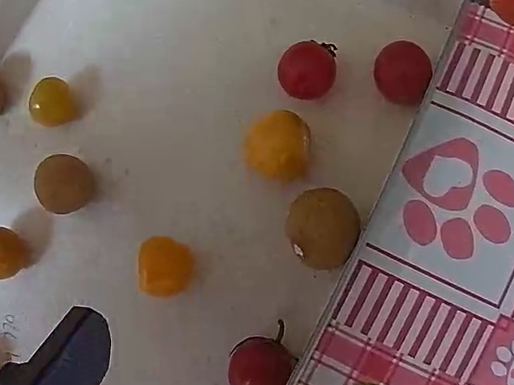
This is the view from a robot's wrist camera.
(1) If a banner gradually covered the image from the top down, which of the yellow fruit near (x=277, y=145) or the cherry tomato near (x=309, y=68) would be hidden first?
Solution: The cherry tomato.
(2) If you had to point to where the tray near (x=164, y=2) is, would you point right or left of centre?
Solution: Left.
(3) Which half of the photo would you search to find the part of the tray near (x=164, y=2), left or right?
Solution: Left.
